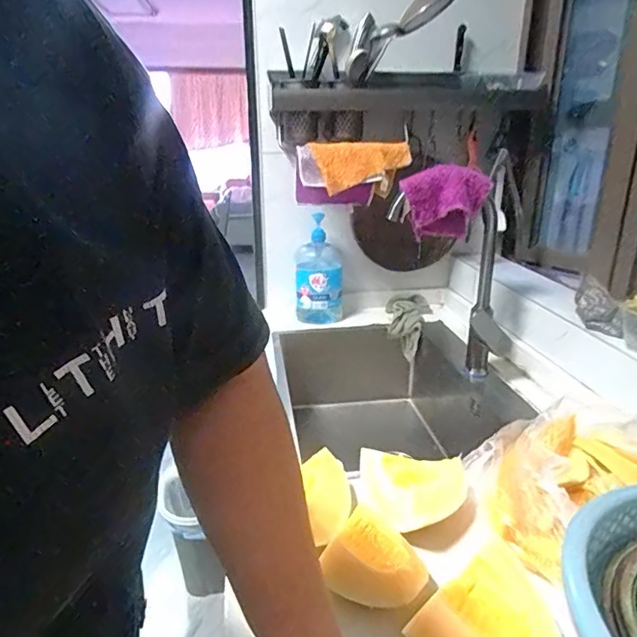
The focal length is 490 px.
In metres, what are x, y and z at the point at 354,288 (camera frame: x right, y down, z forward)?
(0.098, -0.081, 1.358)

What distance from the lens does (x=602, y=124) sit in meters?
2.06

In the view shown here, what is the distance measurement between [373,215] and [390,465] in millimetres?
751

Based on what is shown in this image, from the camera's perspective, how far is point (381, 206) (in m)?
1.19

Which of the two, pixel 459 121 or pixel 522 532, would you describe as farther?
pixel 459 121

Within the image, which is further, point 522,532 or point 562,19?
point 562,19

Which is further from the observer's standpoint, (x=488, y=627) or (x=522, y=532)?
(x=522, y=532)

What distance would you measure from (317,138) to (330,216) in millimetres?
201

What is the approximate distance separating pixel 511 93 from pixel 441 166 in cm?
43.7

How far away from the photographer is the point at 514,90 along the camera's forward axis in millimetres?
1127

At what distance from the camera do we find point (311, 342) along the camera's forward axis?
139.0 centimetres

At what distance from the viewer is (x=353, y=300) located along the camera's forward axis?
4.414 ft

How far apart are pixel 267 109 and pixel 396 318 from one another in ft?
1.99

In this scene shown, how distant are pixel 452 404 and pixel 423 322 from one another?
0.725ft

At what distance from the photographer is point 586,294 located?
926mm

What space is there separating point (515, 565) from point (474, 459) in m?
0.18

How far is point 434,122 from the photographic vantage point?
4.025 ft

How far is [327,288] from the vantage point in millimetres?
1237

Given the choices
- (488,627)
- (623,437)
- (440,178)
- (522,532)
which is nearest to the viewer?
(488,627)

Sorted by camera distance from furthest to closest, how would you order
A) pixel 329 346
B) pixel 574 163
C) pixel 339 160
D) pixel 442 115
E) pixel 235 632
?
pixel 574 163 > pixel 329 346 > pixel 442 115 > pixel 339 160 > pixel 235 632

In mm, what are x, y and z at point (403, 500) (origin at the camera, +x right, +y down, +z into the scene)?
(100, 214, 582)

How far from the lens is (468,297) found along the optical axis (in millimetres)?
1289

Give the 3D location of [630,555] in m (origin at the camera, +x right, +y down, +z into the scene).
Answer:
(0.279, 0.212, 0.442)
